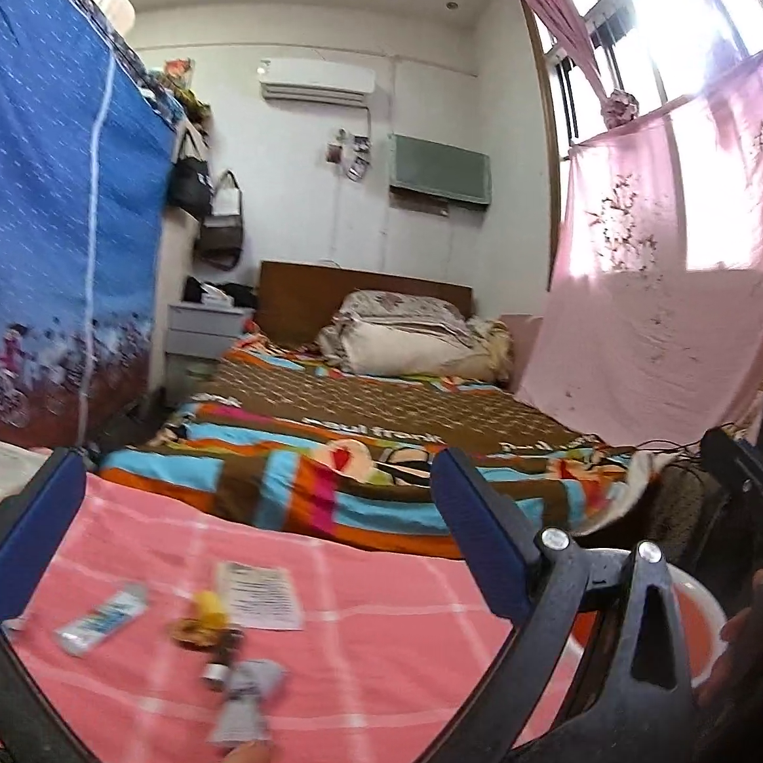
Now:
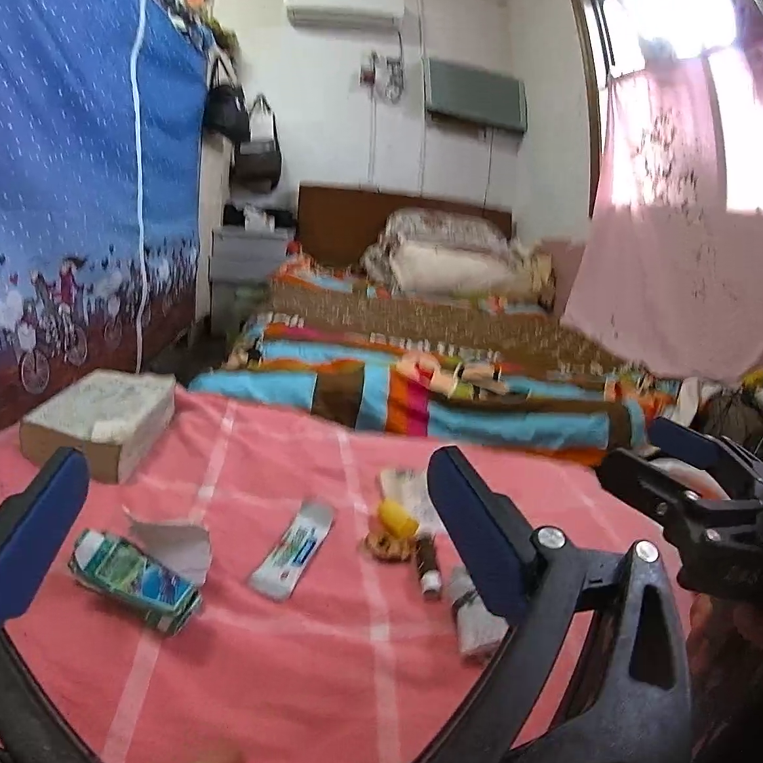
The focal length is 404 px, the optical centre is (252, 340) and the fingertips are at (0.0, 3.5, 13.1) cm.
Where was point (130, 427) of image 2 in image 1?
out of view
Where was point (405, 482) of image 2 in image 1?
[239, 575]
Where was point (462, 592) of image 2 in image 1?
[237, 687]
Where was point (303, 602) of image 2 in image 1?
[94, 663]
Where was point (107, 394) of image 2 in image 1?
out of view
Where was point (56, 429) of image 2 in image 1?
out of view
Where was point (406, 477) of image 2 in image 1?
[243, 571]
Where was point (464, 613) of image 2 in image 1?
[227, 709]
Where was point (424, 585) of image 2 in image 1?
[205, 675]
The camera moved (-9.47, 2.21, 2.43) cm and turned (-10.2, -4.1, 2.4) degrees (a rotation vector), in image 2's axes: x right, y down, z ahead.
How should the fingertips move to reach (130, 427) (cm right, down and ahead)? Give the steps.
Match in image 1: out of view, so can't triangulate
Depth ≈ 27.3 cm
Right of the camera ≈ -8.6 cm
Down from the camera ≈ 6.1 cm
Offset = (right, down, depth) - fingertips = (-8.6, 6.1, 27.3) - (0.0, 3.5, 13.1) = (-8.6, 2.6, 14.2) cm
Would closing now pinch that exact spot? no
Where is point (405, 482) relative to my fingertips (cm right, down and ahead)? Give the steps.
Match in image 1: (239, 575)
Lens distortion: too large to triangulate
Depth ≈ 26.0 cm
Right of the camera ≈ 10.9 cm
Down from the camera ≈ 10.1 cm
Offset = (right, down, depth) - fingertips = (10.9, 10.1, 26.0) - (0.0, 3.5, 13.1) = (10.9, 6.6, 12.9) cm
Would closing now pinch that exact spot? no
